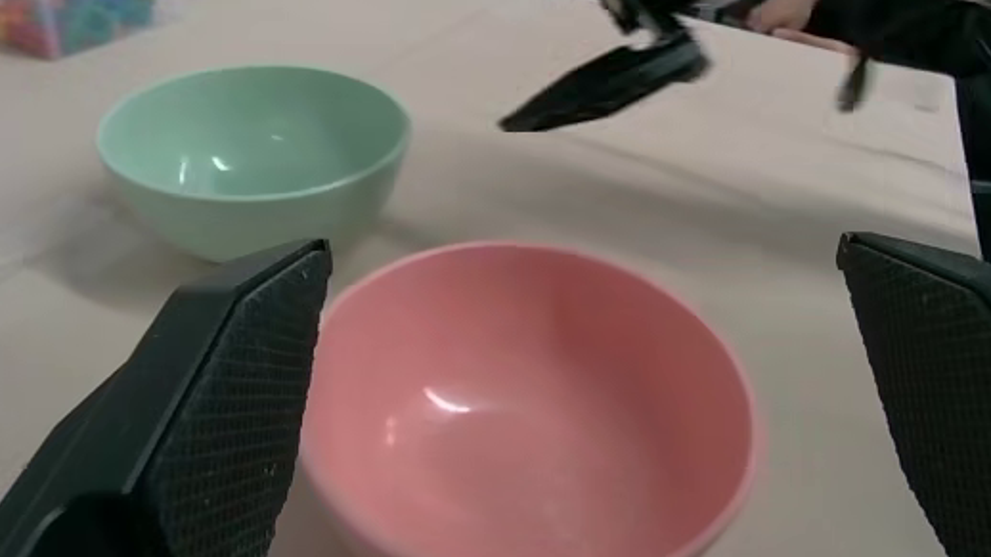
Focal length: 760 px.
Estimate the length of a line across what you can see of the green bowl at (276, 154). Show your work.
Actual size ≈ 12.6 cm
Edges: (113, 184), (410, 130)
Apparent size = sqrt((410 - 113)^2 + (184 - 130)^2) = 302 px
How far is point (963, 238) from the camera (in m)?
0.424
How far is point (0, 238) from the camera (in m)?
0.345
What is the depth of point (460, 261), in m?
0.282
